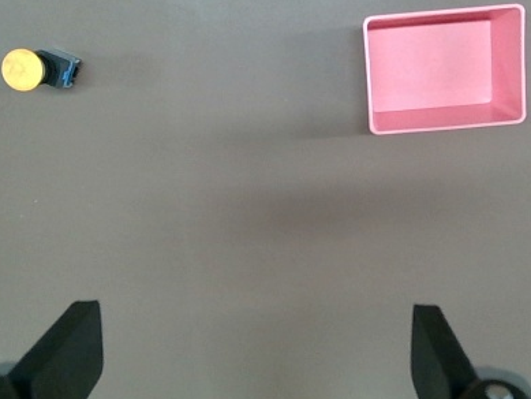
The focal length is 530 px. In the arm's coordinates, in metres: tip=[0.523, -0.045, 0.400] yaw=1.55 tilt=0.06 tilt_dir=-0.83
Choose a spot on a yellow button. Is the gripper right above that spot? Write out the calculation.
Yellow button: pixel (22, 64)
Going straight down, the gripper lands at: (300, 121)
Error right in the picture ~ -0.252 m
Error up in the picture ~ 0.066 m
Picture right, in the arm's axes = (cos(yaw), sin(yaw)) = (cos(1.55), sin(1.55)) = (0.021, 1.000)
Picture up, in the arm's axes = (-sin(yaw), cos(yaw)) = (-1.000, 0.021)
Move = error right * picture right + error up * picture up = -0.252 * (0.021, 1.000) + 0.066 * (-1.000, 0.021) = (-0.071, -0.251) m
Target = tip + move = (0.523, -0.045) + (-0.071, -0.251) = (0.452, -0.296) m
Distance to move = sqrt((-0.071)**2 + (-0.251)**2) = 0.261 m
Lined up (within 0.02 m)? 0.261 >= 0.02, so no
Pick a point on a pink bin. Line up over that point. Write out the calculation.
Pink bin: pixel (444, 69)
Going straight down, the gripper lands at: (300, 121)
Error right in the picture ~ 0.150 m
Error up in the picture ~ 0.054 m
Picture right, in the arm's axes = (cos(yaw), sin(yaw)) = (cos(1.55), sin(1.55)) = (0.021, 1.000)
Picture up, in the arm's axes = (-sin(yaw), cos(yaw)) = (-1.000, 0.021)
Move = error right * picture right + error up * picture up = 0.150 * (0.021, 1.000) + 0.054 * (-1.000, 0.021) = (-0.051, 0.151) m
Target = tip + move = (0.523, -0.045) + (-0.051, 0.151) = (0.472, 0.106) m
Distance to move = sqrt((-0.051)**2 + 0.151**2) = 0.159 m
Lined up before the move (within 0.02 m)? 0.159 >= 0.02, so no
